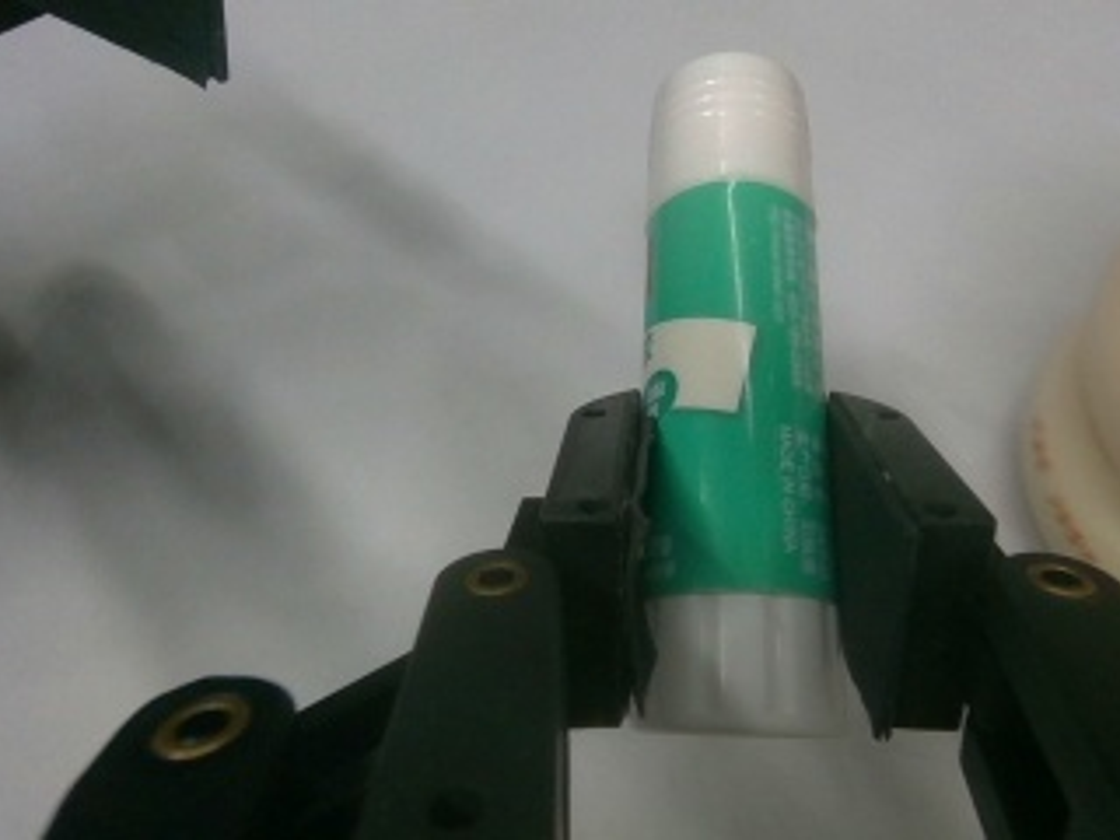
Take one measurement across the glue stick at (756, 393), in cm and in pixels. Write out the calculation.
Real size: about 2.1 cm
Opposite edges: (645, 393), (824, 393)
Size in the image = 824 - 645 = 179 px
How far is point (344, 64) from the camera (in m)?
0.27
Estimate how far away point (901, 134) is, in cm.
23.7
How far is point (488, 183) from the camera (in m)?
0.23
